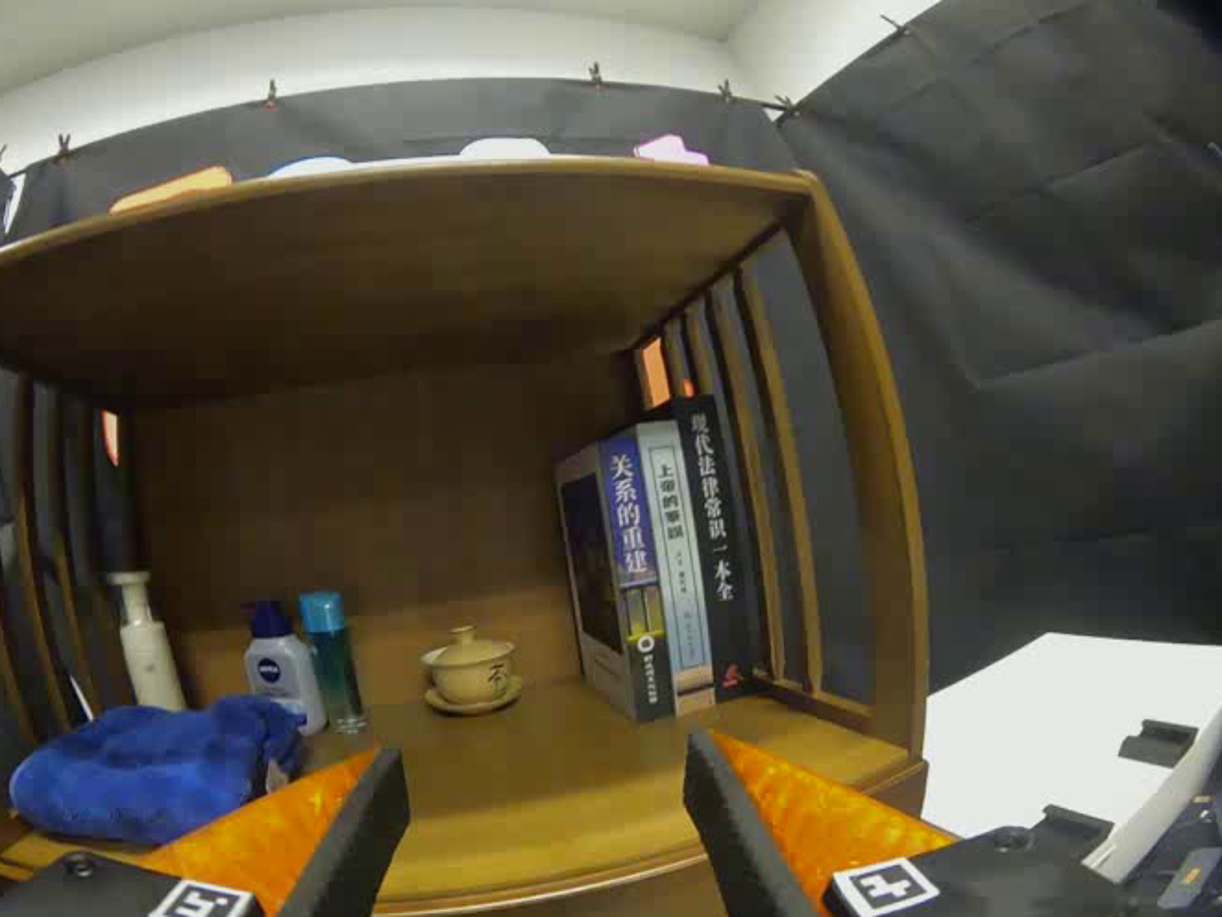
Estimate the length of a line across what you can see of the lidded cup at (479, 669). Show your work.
Actual size ≈ 8.0 cm
Edge pixels: (422, 673), (513, 668)
Size in pixels = √((513 − 422)² + (673 − 668)²) = 91 px
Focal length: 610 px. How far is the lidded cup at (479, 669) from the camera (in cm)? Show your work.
Depth = focal length × actual size / size in pixels = 610 × 8.0 / 91 = 53.6 cm
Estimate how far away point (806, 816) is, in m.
0.096
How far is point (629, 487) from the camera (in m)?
0.438
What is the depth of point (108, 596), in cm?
42.9
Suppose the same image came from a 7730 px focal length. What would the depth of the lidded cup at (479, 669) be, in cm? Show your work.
Depth = focal length × actual size / size in pixels = 7730 × 8.0 / 91 = 679.6 cm
